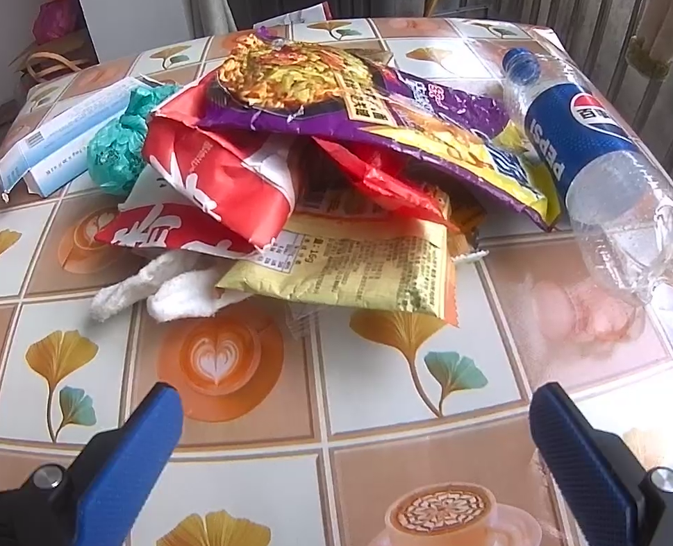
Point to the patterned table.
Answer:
(419, 498)

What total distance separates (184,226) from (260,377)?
81mm

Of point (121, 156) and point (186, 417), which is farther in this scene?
point (121, 156)

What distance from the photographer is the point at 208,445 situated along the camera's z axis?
172mm

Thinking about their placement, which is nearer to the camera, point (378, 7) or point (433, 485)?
point (433, 485)

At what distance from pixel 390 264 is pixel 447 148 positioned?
6.7 centimetres

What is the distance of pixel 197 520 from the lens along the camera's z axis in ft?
0.495

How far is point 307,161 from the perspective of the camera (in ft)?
0.675

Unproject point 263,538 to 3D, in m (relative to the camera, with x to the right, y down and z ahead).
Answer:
(-0.030, 0.107, 0.147)

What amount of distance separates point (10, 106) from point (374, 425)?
2139 mm

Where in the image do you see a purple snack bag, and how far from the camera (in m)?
(371, 102), 0.197 m

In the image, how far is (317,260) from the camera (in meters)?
0.189

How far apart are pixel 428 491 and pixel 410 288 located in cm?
8.5

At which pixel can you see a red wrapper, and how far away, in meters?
(219, 180), 0.181 meters

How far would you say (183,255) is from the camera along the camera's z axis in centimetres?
19.7

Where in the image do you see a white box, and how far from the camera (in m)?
[57, 141], 0.281 m

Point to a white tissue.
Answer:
(162, 297)

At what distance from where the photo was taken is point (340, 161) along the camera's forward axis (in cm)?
16.6

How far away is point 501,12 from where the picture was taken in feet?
4.627

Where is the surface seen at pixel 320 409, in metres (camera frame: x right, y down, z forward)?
(-0.007, 0.060, 0.181)

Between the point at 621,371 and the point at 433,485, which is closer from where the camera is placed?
the point at 433,485

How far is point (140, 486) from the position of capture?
0.262 ft

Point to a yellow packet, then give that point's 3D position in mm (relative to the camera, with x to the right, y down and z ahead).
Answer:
(356, 269), at (9, -1, 181)
